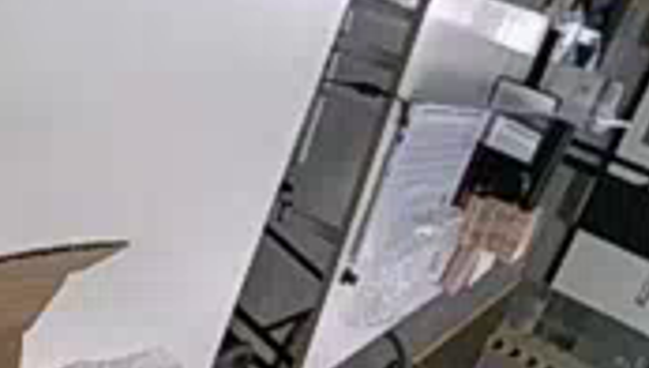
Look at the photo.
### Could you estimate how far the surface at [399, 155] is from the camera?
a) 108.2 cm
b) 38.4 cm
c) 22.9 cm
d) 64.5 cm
a

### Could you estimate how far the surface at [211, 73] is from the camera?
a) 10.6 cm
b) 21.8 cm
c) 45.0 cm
c

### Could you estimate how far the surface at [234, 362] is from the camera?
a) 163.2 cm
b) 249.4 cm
a

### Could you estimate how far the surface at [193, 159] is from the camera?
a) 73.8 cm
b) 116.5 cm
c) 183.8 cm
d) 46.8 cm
d

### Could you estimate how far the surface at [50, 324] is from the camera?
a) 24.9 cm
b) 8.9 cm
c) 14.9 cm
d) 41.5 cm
d

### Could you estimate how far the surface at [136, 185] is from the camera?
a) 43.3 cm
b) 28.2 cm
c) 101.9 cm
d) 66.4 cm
a

